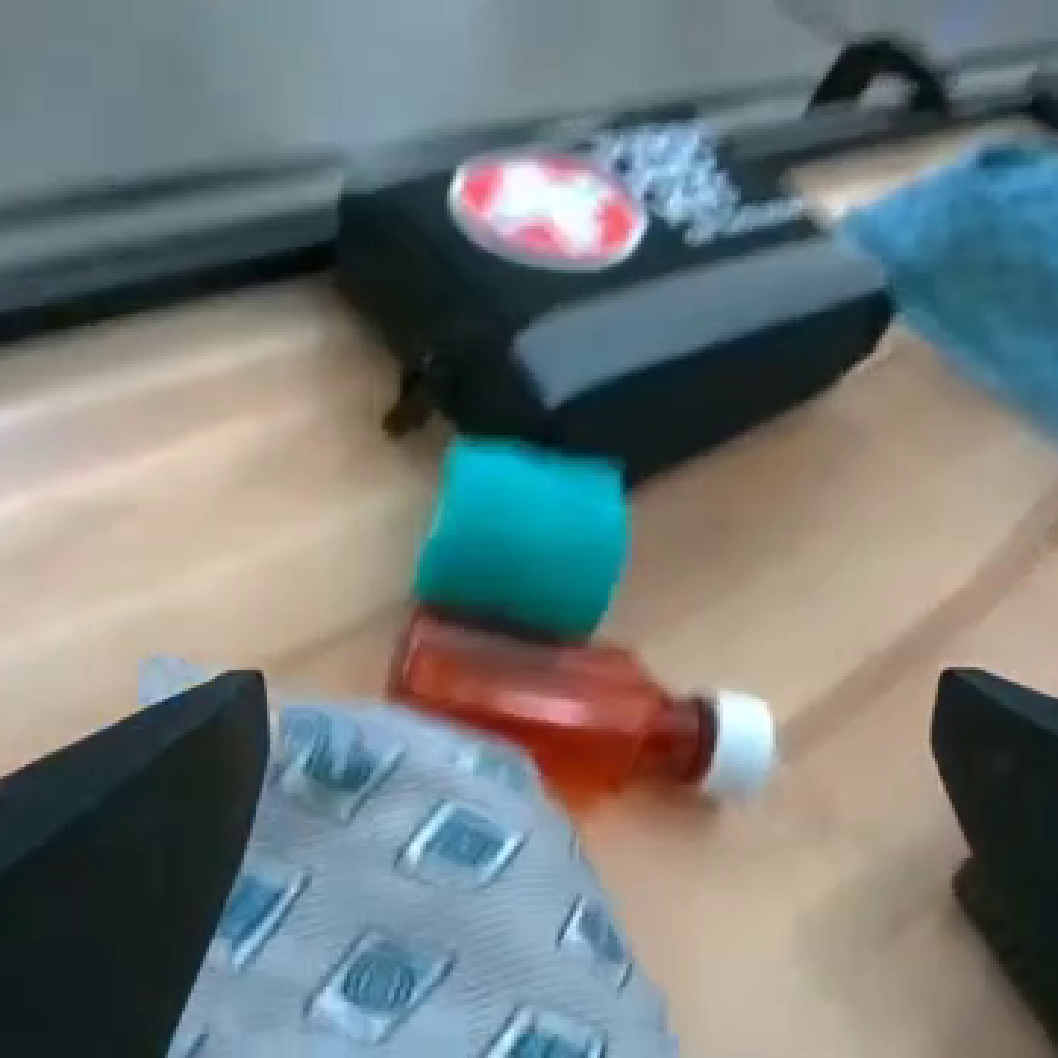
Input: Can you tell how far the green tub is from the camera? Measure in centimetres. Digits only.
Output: 25.7
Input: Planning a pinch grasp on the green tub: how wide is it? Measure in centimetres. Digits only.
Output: 5.3
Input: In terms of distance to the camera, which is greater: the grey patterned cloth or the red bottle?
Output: red bottle
